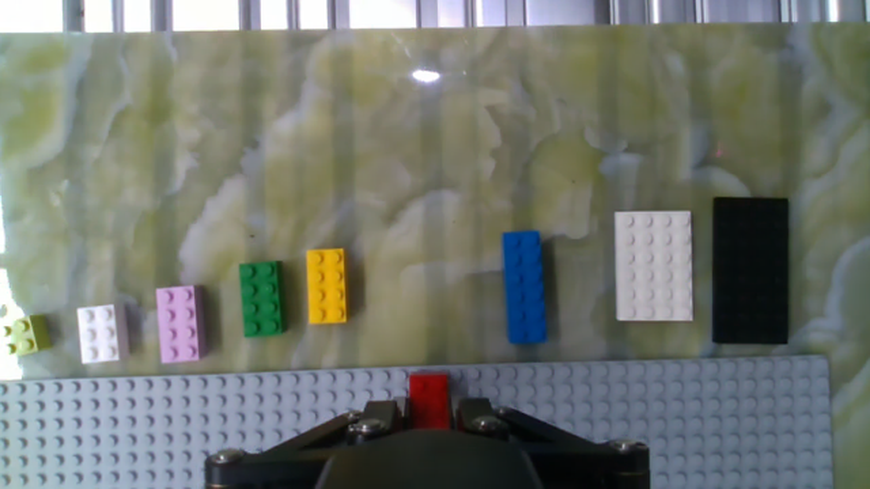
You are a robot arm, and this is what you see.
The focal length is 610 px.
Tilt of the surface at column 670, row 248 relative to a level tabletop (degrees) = 2°
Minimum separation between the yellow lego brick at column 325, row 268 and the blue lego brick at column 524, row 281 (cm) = 6.8 centimeters
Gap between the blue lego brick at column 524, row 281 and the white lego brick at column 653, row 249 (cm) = 3.2 centimeters
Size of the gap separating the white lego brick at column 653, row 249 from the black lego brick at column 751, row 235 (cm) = 1.0 centimeters
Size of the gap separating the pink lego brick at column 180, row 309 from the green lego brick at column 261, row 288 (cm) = 1.6 centimeters
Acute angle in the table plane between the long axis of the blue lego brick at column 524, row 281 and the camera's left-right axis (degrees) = 86°
